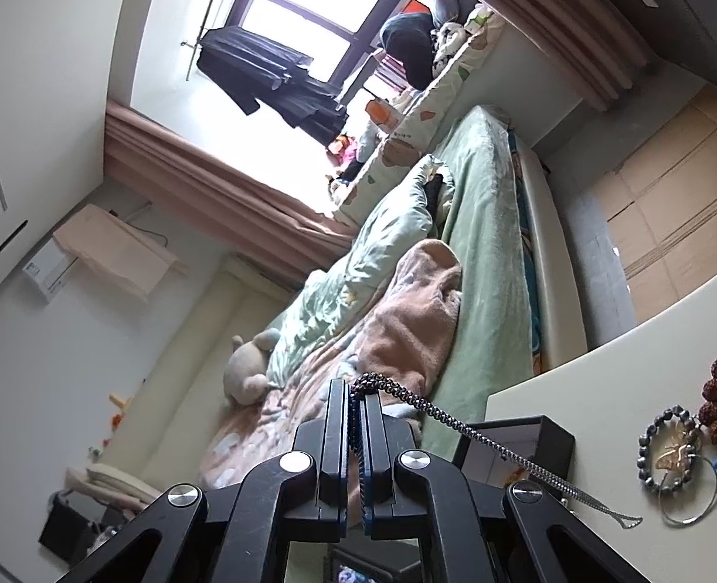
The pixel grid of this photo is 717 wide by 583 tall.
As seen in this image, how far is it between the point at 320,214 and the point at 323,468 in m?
2.223

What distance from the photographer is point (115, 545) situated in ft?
0.138

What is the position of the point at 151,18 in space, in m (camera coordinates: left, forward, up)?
(1.246, 1.458, 1.686)

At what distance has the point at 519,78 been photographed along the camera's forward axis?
129.8cm

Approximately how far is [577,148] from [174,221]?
2782 mm

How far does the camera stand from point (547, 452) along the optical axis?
0.833 ft

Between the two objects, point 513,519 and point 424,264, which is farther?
point 424,264

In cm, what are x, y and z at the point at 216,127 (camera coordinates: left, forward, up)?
(102.9, 229.7, 120.1)

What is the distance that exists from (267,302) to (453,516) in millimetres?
2711

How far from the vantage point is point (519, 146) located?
1.289m

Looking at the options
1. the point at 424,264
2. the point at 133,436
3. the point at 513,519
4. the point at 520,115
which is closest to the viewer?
the point at 513,519

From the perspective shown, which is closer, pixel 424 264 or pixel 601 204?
pixel 424 264

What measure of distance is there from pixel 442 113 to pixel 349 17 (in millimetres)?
1333

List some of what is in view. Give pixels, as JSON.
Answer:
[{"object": "silver chain", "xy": [461, 429]}]

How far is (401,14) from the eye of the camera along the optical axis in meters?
1.651

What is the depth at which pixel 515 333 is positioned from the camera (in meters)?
0.547

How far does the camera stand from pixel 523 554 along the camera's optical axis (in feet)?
0.155

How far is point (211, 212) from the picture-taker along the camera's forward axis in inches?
89.20
